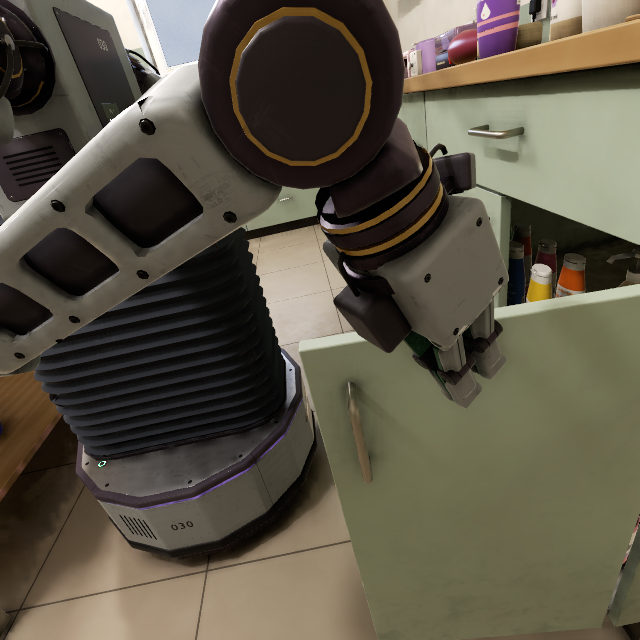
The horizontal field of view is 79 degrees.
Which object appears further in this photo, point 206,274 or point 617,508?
point 206,274

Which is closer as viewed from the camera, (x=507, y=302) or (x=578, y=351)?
(x=578, y=351)

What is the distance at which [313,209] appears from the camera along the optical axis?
3.086 metres

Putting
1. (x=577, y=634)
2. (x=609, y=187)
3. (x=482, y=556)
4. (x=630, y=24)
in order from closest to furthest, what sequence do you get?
(x=630, y=24) → (x=609, y=187) → (x=482, y=556) → (x=577, y=634)

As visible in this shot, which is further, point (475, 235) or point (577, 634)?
point (577, 634)

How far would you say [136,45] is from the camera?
9.732 ft

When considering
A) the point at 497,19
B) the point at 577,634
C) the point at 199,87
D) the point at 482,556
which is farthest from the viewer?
the point at 577,634

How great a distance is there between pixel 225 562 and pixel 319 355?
31.42 inches

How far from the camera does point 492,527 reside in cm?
47.1

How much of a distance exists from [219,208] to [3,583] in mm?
1302

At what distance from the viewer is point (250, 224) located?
309.8cm

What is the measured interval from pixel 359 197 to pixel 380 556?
499mm

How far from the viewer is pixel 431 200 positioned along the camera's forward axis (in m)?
0.176

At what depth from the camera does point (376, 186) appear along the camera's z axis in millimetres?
159

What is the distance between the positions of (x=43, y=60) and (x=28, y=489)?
50.03 inches

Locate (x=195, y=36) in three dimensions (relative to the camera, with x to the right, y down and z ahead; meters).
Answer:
(-1.002, -2.281, 3.099)

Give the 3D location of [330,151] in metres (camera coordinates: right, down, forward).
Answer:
(0.004, -0.063, 0.143)

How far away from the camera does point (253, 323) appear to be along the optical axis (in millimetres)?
815

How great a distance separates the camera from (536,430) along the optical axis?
0.390m

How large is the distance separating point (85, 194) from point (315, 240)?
2.741 metres

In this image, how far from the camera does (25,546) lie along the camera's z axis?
104.5 cm

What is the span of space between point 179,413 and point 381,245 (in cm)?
78.7

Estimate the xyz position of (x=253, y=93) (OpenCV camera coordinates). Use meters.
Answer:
(-0.022, -0.076, 0.130)
